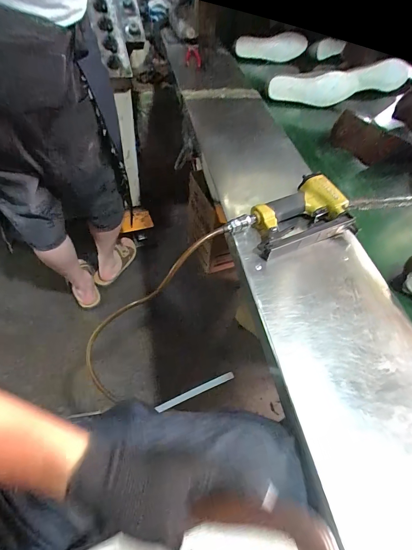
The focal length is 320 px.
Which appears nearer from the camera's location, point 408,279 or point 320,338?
point 320,338

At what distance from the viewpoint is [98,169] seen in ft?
2.823

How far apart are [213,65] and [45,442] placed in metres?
1.261

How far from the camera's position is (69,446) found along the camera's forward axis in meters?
0.263

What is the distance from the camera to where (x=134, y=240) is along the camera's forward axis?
1454 mm

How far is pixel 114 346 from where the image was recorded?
1.134m

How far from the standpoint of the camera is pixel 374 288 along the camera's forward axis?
52.1 cm

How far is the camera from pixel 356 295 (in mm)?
504

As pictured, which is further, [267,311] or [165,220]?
[165,220]

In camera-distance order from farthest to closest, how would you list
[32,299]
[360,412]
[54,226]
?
[32,299]
[54,226]
[360,412]

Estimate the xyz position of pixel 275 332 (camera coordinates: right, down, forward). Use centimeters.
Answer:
(9.7, 8.0, 45.4)

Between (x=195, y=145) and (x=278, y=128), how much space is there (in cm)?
33.7

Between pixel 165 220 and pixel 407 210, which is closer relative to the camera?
pixel 407 210

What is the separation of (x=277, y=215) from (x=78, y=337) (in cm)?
90.0

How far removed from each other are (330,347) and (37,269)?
1252 millimetres

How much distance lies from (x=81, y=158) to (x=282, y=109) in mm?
659

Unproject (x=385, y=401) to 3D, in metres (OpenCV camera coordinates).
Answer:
(0.223, 0.156, 0.403)

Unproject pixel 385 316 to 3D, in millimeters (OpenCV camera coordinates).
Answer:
(267, 61, 485)

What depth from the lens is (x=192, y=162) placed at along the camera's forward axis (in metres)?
1.447

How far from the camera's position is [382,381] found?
1.371ft

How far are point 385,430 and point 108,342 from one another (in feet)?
3.071

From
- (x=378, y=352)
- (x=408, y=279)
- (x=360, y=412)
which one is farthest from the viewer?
(x=408, y=279)

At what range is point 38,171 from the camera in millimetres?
848
